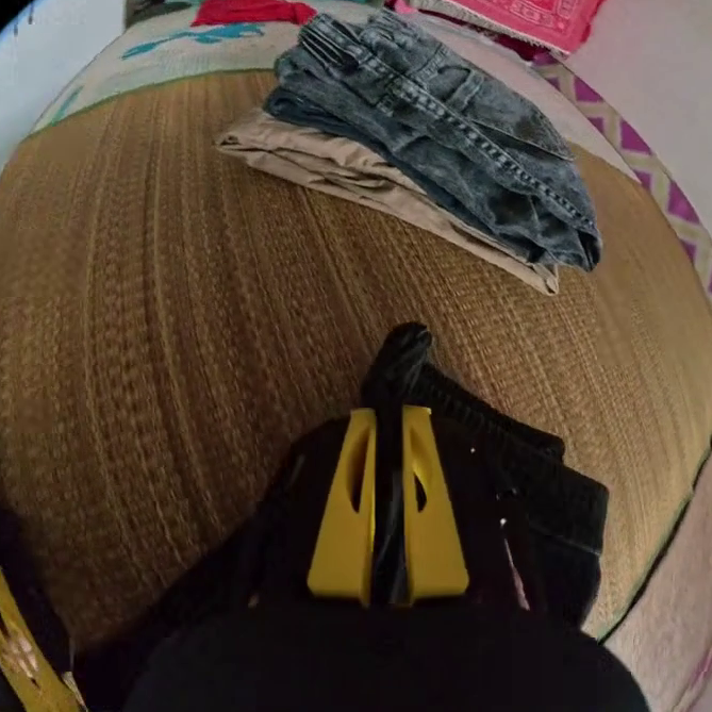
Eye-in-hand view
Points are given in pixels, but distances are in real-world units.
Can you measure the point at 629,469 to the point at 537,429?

0.198 metres

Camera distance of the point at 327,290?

0.246 metres

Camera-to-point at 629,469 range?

0.272 metres

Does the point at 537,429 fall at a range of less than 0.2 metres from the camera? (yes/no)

No

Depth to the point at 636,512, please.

0.254 metres

